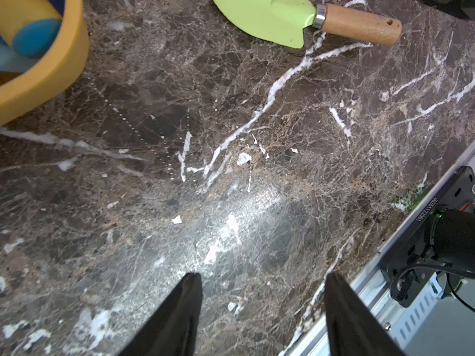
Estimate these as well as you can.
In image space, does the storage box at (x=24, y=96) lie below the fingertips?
No.
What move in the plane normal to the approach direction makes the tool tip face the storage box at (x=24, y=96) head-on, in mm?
You'd go 108 millimeters to the left and 61 millimeters up.
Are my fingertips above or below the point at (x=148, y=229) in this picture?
The fingertips appear below the point at (x=148, y=229) in the picture.
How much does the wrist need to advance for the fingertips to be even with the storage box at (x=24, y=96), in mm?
Looks like 43 millimeters.
